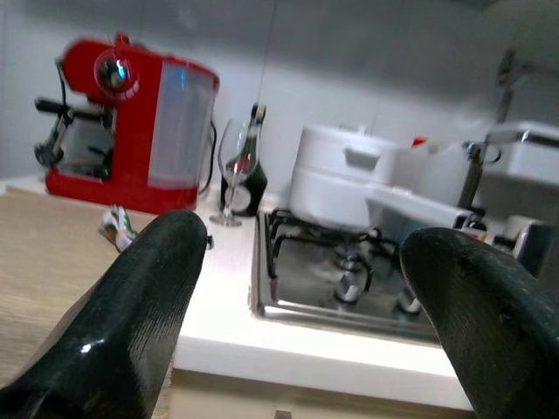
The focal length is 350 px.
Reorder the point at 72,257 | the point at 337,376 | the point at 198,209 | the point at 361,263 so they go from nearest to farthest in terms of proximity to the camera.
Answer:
the point at 337,376 → the point at 72,257 → the point at 361,263 → the point at 198,209

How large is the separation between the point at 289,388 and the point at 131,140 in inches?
17.33

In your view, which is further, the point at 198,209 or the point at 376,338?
the point at 198,209

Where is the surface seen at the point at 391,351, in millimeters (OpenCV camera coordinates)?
(105, 136, 325)

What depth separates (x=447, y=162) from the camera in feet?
2.137

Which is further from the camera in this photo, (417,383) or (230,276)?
(230,276)

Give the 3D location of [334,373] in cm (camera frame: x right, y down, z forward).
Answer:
(4.8, 14.6, 30.3)

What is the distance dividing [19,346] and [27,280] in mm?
65

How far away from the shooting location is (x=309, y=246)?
557 mm

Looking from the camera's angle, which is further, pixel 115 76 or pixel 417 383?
pixel 115 76

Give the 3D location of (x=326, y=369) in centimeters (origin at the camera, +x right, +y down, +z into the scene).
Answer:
(4.1, 14.2, 30.3)

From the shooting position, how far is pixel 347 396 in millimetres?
319

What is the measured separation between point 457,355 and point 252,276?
14.20 inches

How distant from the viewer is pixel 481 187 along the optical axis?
803 mm

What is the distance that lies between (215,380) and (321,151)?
39.2 cm

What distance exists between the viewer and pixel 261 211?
74.5 cm

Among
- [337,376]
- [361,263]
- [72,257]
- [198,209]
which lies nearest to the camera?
[337,376]

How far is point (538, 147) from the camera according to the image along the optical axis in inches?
27.08

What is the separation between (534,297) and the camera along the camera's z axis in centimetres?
6.2

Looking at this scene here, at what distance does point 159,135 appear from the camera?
56.9cm

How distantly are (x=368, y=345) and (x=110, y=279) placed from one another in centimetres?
31.2

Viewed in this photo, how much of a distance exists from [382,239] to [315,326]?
0.316m

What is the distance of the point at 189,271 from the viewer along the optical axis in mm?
90
